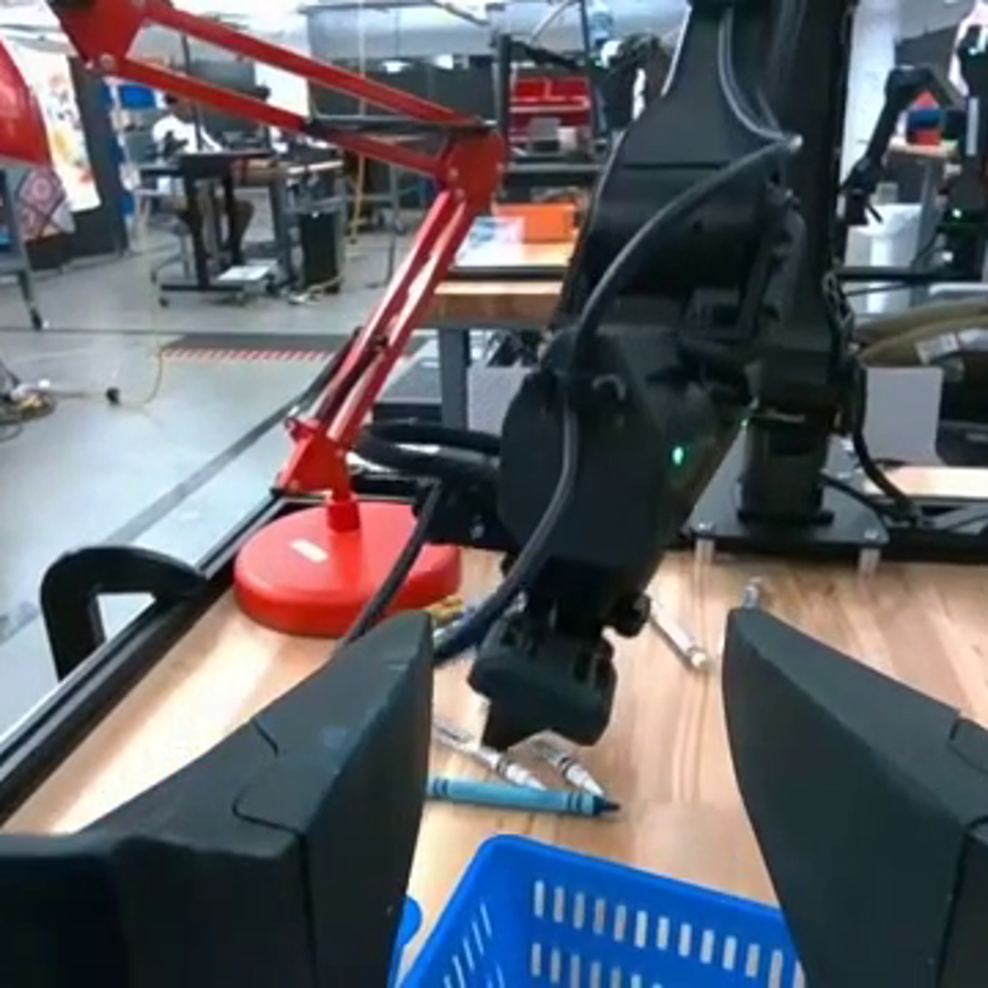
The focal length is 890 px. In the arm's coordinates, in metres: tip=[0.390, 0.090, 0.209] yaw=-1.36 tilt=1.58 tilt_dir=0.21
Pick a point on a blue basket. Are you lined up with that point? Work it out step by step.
Blue basket: pixel (561, 918)
Going straight down, the gripper lands: below the image
Error right in the image ≈ 0.004 m
Error up in the image ≈ 0.137 m
Image right, in the arm's axes = (cos(yaw), sin(yaw)) = (cos(-1.36), sin(-1.36)) = (0.209, -0.978)
Image up, in the arm's axes = (-sin(yaw), cos(yaw)) = (0.978, 0.209)
Move = error right × image right + error up × image up = 0.004 × (0.209, -0.978) + 0.137 × (0.978, 0.209) = (0.135, 0.025) m
Goal = tip + move = (0.390, 0.090) + (0.135, 0.025) = (0.525, 0.115) m
Length of the move = √(0.135² + 0.025²) = 0.137 m
Lined up (within 0.02 m)? 0.137 ≥ 0.02, so no
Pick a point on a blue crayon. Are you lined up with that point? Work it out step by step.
Blue crayon: pixel (456, 791)
Going straight down, the gripper lands: below the image
Error right in the image ≈ -0.036 m
Error up in the image ≈ 0.236 m
Image right, in the arm's axes = (cos(yaw), sin(yaw)) = (cos(-1.36), sin(-1.36)) = (0.209, -0.978)
Image up, in the arm's axes = (-sin(yaw), cos(yaw)) = (0.978, 0.209)
Move = error right × image right + error up × image up = -0.036 × (0.209, -0.978) + 0.236 × (0.978, 0.209) = (0.223, 0.085) m
Goal = tip + move = (0.390, 0.090) + (0.223, 0.085) = (0.613, 0.175) m
Length of the move = √(0.223² + 0.085²) = 0.239 m
Lined up (within 0.02 m)? 0.239 ≥ 0.02, so no
